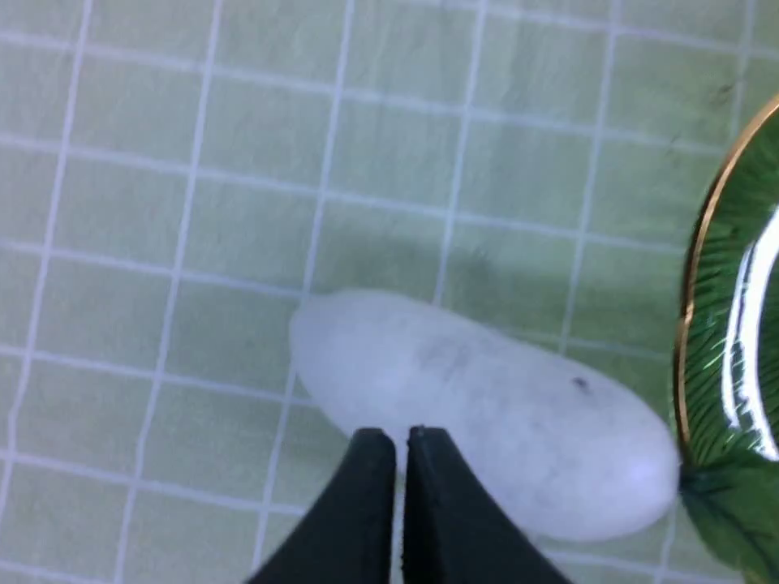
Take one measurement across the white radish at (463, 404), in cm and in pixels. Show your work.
Actual size ≈ 12.8 cm
Endpoints: (290, 322), (672, 503)
Apparent size = √((672 − 290)² + (503 − 322)²) = 423 px
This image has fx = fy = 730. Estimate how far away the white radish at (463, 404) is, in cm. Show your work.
Depth = focal length × actual size ÷ apparent size = 730 × 12.8 ÷ 423 = 22.1 cm
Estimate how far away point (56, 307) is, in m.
0.269
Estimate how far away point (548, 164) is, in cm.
26.8
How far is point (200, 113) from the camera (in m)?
0.271
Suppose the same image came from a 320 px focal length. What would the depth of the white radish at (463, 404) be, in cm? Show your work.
Depth = focal length × actual size ÷ apparent size = 320 × 12.8 ÷ 423 = 9.7 cm
